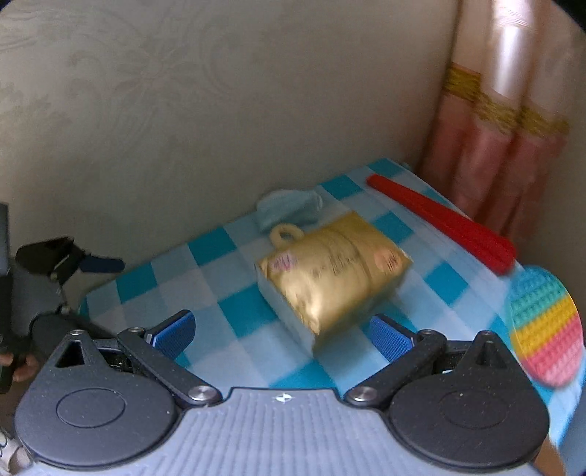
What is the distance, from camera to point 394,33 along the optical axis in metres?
0.289

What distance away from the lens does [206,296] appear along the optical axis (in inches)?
12.24

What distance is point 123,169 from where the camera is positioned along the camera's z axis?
0.245m

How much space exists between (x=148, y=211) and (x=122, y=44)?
0.649 ft

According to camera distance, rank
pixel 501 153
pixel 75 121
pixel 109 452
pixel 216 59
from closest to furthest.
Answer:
pixel 109 452 → pixel 75 121 → pixel 216 59 → pixel 501 153

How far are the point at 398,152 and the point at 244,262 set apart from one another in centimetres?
40.8

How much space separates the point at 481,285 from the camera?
309mm

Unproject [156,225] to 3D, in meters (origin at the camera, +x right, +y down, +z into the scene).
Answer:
(-0.161, -0.033, 0.321)

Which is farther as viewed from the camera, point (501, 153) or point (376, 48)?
point (501, 153)

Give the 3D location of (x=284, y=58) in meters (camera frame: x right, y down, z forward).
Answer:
(0.000, -0.220, 0.255)

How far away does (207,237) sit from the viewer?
37.0 cm

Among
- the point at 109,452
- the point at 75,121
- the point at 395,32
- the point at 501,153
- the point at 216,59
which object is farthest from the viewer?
the point at 501,153

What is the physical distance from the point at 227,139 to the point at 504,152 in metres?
0.473

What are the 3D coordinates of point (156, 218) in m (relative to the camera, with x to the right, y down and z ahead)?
(-0.158, -0.042, 0.314)

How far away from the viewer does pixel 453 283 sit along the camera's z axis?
0.314 meters

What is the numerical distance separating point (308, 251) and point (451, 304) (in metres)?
0.202

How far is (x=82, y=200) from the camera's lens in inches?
9.24

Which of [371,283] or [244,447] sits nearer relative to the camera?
[244,447]

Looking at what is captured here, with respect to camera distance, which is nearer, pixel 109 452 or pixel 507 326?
pixel 109 452

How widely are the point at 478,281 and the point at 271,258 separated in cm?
29.5

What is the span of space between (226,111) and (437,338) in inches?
11.42

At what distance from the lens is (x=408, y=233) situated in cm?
37.1

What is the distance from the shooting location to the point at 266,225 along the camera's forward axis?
0.359 metres
